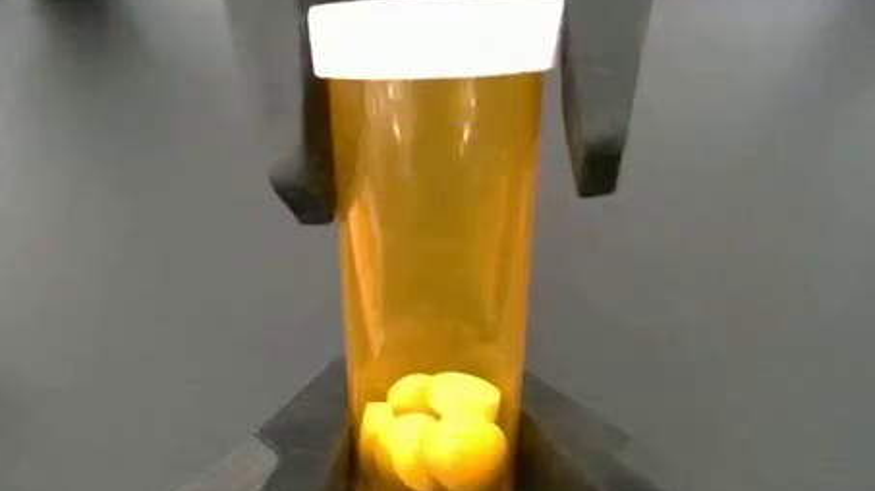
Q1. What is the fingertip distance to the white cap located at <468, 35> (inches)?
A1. Approx. 2.6 inches

